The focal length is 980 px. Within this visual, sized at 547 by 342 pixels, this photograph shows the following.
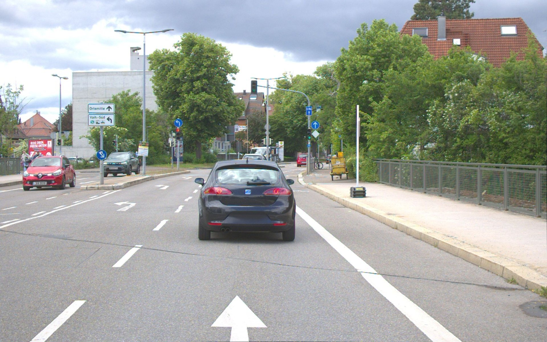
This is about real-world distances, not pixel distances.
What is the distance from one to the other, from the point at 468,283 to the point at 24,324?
5.65 m

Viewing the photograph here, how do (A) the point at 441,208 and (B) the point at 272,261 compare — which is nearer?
(B) the point at 272,261

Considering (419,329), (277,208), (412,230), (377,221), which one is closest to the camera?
(419,329)

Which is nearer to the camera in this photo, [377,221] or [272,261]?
[272,261]

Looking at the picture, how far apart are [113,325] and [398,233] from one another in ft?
36.7

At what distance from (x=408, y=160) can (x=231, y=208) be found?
2268 cm

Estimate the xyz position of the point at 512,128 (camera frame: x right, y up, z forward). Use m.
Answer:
(9.73, 1.58, 39.49)

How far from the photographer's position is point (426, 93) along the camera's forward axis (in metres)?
42.4

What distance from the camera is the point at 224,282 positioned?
11680 mm

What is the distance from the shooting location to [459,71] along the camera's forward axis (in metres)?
41.7

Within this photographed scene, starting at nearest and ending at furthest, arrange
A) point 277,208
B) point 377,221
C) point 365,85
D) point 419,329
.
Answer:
1. point 419,329
2. point 277,208
3. point 377,221
4. point 365,85

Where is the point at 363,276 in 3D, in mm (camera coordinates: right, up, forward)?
(1184, -1382, 12531)

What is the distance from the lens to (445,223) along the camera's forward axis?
1969 cm

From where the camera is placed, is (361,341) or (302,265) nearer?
(361,341)

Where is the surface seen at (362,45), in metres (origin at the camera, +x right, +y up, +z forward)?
(4.49, 6.03, 48.49)

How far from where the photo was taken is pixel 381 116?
4492 cm

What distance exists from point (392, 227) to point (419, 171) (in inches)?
597

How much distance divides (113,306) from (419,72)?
35.3 meters

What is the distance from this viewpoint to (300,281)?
12014 millimetres

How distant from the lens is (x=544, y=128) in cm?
3829

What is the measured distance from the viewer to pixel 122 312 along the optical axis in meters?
9.41

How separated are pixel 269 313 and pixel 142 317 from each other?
1236 millimetres

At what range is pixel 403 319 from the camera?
9.26 m
